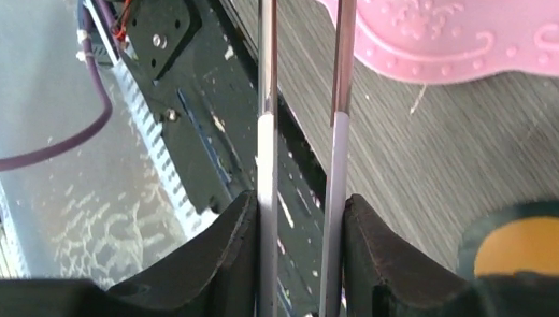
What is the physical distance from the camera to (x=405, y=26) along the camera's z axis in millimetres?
199

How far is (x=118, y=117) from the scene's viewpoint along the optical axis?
15.92 inches

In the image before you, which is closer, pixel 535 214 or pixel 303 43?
pixel 535 214

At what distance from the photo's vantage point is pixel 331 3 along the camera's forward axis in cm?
22.4

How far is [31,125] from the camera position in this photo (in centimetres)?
54.7

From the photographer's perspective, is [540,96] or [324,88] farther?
[324,88]

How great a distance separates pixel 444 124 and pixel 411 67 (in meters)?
0.03

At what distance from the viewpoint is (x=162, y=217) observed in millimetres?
372

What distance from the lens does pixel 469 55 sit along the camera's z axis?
0.18 meters

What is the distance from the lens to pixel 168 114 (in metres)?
0.34

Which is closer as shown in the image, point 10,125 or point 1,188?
point 10,125

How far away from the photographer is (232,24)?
30.3cm

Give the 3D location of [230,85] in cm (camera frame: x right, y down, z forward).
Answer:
(-3.1, -4.8, 30.4)

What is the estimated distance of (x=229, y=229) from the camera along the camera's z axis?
0.11 metres

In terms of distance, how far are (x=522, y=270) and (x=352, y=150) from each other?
98 mm

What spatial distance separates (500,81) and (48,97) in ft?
1.52

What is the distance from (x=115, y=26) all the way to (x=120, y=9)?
0.060 ft

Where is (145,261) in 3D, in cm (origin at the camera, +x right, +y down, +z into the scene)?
(-11.1, 8.6, 39.7)

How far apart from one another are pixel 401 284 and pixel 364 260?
16mm

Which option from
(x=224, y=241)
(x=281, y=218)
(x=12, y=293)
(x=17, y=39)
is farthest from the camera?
(x=17, y=39)

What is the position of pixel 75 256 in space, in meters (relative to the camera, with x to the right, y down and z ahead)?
(-0.210, 0.101, 0.497)

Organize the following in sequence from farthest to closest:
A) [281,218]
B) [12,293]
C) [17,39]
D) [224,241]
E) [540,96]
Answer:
1. [17,39]
2. [281,218]
3. [540,96]
4. [224,241]
5. [12,293]

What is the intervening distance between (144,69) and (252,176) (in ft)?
0.43
